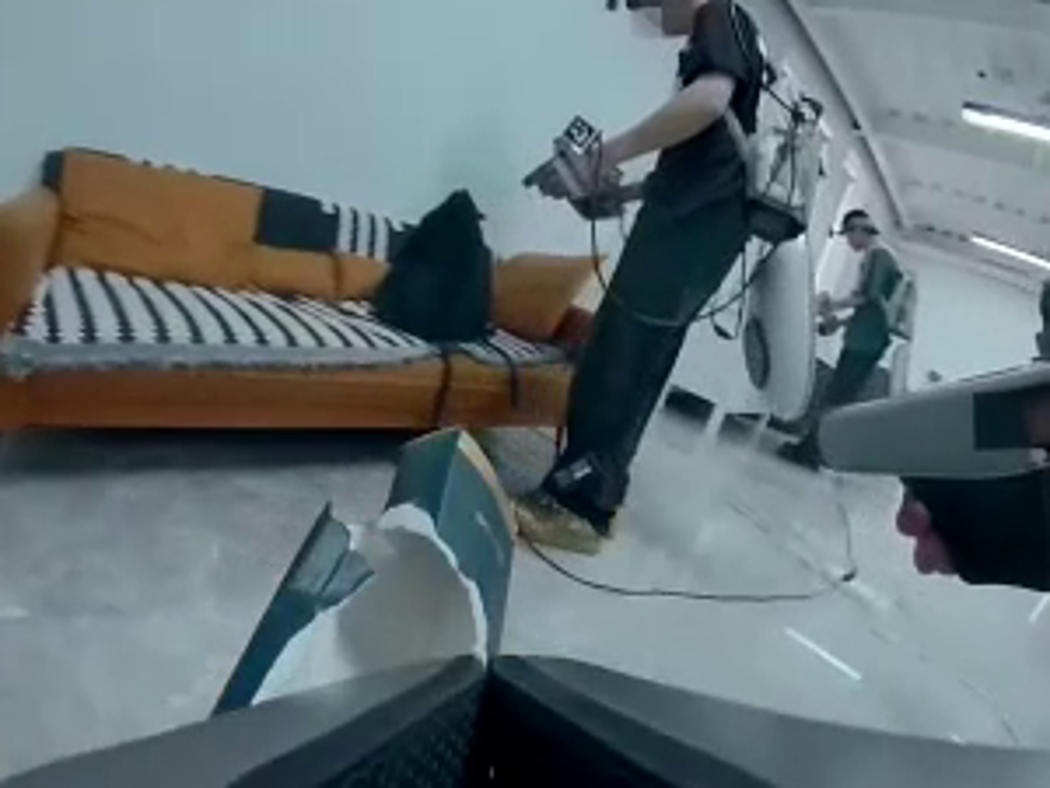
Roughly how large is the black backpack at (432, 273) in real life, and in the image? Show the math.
Actual span ~ 33.8 cm
Edges: (432, 211), (432, 341)
Span in pixels = 341 - 211 = 130 px
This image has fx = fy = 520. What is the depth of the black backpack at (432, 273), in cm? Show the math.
Depth = focal length * actual span / span in pixels = 520 * 33.8 / 130 = 135.2 cm
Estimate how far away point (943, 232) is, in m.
4.078
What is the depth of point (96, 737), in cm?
49.7
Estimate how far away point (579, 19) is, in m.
1.883
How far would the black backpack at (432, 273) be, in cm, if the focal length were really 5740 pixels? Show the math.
Depth = focal length * actual span / span in pixels = 5740 * 33.8 / 130 = 1492.4 cm
